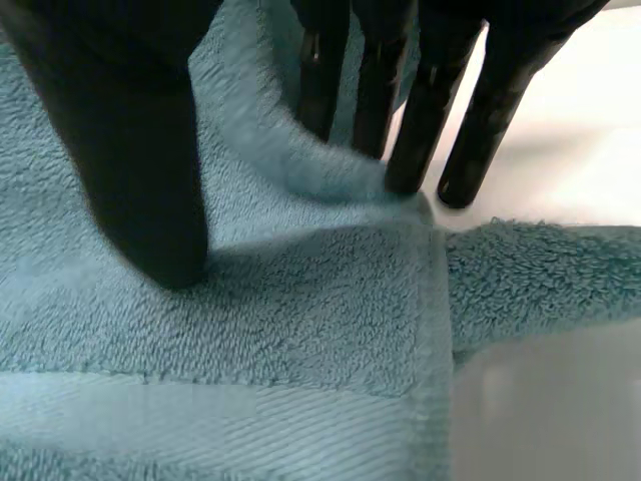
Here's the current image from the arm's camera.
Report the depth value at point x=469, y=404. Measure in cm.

25.4 centimeters

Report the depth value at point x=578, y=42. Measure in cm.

47.7 centimeters

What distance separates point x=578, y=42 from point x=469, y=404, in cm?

46.7 centimeters

